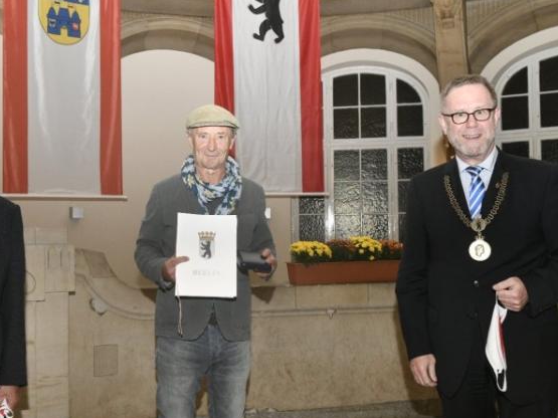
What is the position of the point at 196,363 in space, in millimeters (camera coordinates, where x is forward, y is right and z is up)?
(2740, -327, -611)

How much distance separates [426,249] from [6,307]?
1355 millimetres

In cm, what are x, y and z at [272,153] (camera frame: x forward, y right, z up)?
(661, -6, 52)

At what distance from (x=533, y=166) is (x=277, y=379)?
2946 millimetres

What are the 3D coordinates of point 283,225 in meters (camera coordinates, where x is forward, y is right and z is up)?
(10.15, 0.05, -0.24)

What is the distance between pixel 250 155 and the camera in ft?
21.6

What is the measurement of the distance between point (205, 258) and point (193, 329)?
0.28 metres

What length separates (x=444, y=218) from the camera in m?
2.25

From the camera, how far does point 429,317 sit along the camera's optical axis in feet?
7.37

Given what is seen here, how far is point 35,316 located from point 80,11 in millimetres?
3523

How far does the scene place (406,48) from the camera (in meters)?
10.1

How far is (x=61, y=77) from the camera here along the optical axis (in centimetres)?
608

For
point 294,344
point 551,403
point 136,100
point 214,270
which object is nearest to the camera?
point 551,403

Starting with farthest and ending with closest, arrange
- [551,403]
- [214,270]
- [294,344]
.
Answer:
1. [294,344]
2. [214,270]
3. [551,403]

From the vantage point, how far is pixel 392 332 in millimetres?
5006

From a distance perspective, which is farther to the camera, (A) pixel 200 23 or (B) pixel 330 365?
(A) pixel 200 23

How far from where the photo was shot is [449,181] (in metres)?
2.30

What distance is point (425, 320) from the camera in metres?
2.28

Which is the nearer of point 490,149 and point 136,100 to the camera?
point 490,149

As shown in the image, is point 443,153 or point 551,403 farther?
point 443,153

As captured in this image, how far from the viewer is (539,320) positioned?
2.10m

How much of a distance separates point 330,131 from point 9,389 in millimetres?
8688

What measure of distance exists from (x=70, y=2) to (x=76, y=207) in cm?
356
